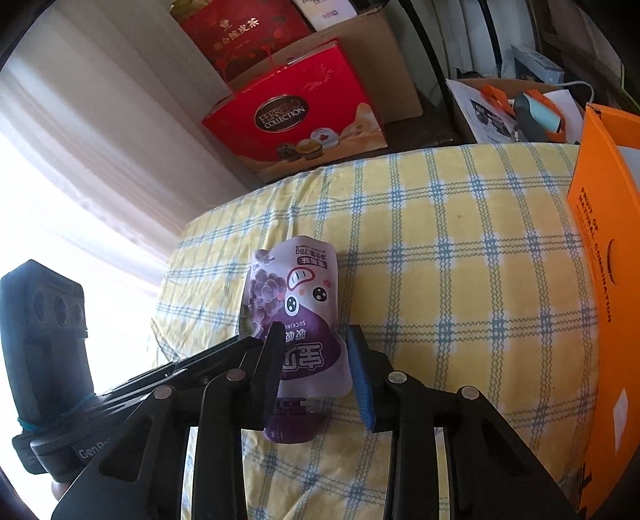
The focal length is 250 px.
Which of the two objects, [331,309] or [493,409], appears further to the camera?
[331,309]

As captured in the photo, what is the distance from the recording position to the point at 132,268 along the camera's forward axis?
1.100 ft

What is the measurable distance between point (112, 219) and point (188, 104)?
1.016 feet

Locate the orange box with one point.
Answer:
[600, 280]

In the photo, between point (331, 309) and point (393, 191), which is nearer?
point (331, 309)

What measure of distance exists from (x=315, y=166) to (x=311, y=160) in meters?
0.02

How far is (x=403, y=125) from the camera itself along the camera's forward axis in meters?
0.45

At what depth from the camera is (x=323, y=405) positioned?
12.3cm

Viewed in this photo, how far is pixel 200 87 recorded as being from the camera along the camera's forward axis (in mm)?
407

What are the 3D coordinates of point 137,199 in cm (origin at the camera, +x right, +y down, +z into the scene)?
(-26.1, -9.8, 28.8)

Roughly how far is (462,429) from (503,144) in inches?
7.53

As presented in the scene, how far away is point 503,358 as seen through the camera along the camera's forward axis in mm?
87

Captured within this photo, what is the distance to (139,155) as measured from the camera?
291 mm

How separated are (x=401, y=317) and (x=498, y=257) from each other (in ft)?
0.22

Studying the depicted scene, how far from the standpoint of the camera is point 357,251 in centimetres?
15.9

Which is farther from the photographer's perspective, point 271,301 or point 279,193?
point 279,193

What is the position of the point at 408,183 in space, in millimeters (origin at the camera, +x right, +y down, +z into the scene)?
(68, -59, 160)

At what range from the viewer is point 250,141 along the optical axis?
1.552 feet
